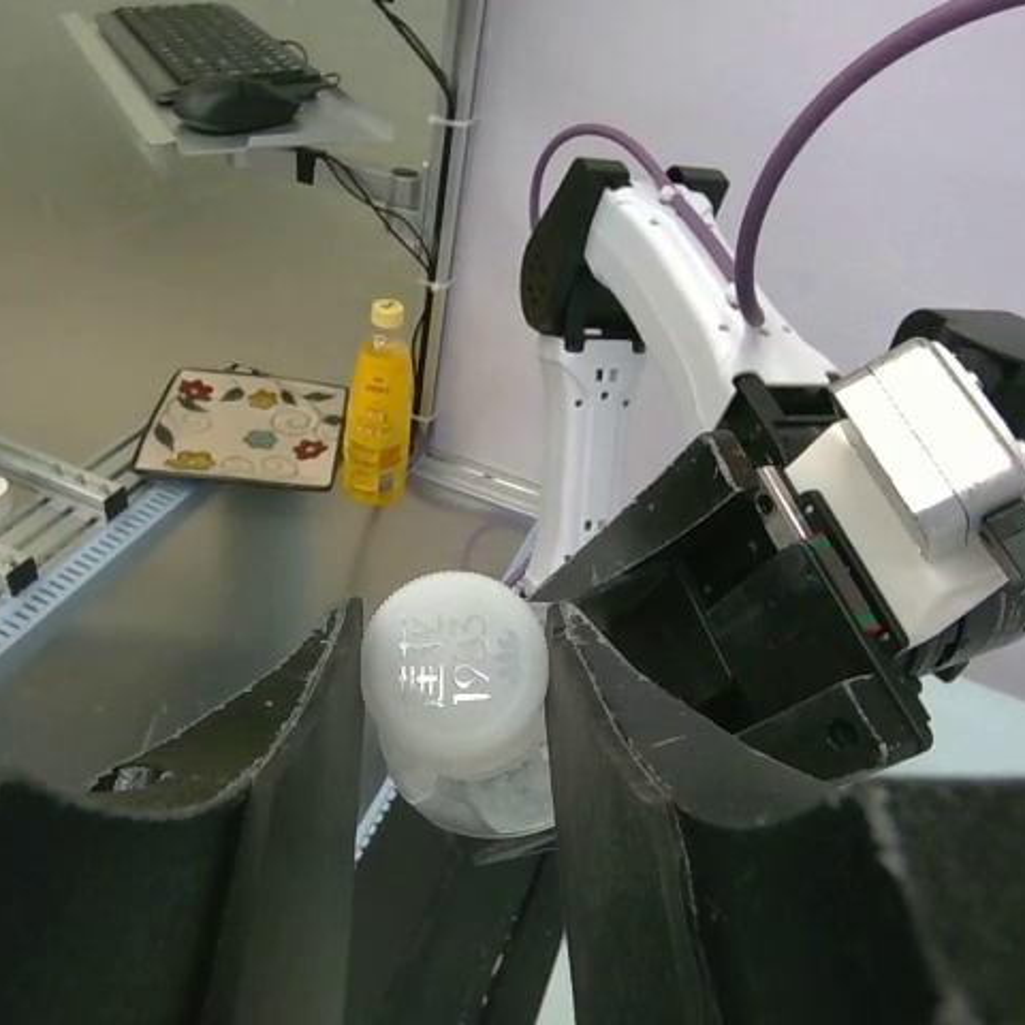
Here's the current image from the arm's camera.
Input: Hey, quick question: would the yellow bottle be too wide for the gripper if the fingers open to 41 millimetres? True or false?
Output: True.
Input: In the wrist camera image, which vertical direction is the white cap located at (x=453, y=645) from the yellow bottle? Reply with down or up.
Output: Down.
